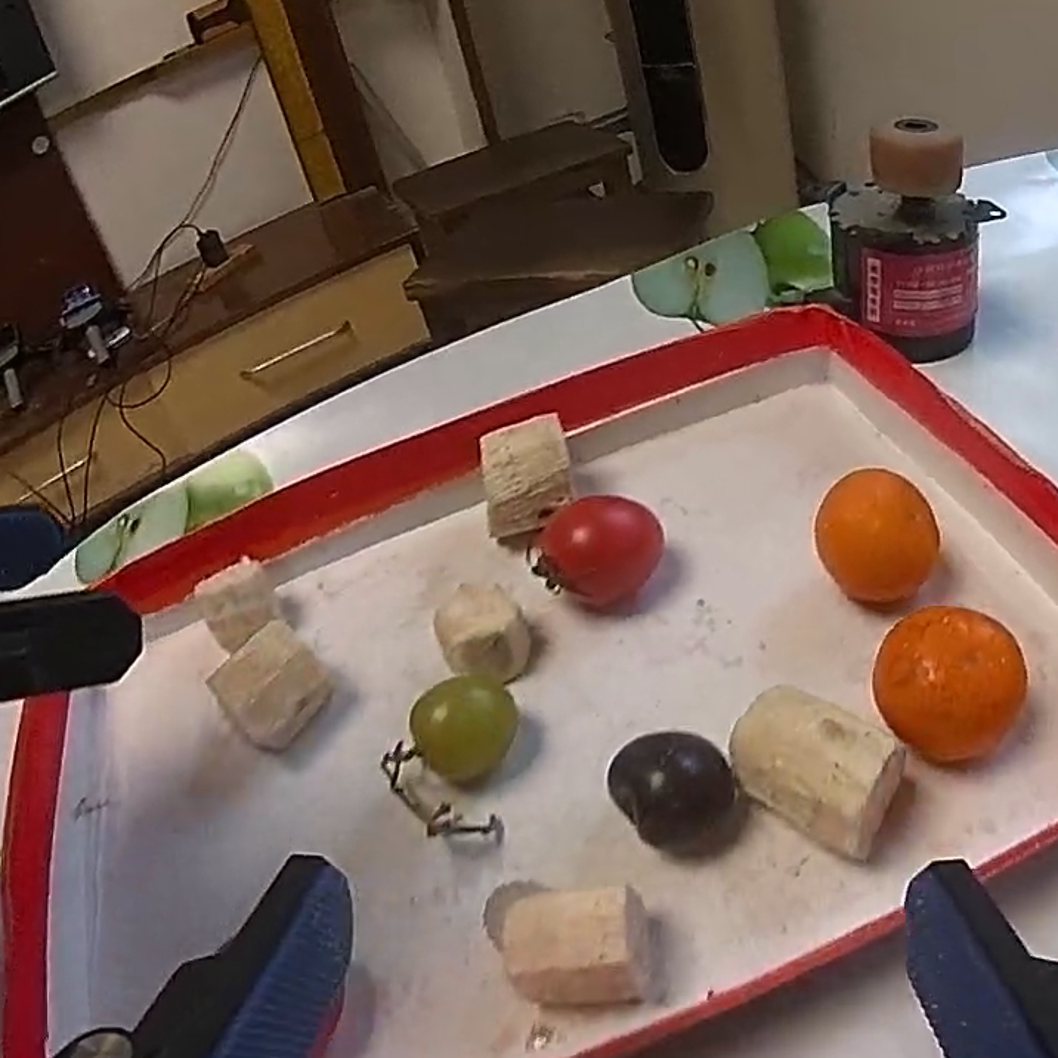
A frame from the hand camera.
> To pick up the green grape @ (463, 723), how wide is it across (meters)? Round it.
0.03
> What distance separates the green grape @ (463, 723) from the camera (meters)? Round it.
0.22
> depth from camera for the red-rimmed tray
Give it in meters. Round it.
0.31
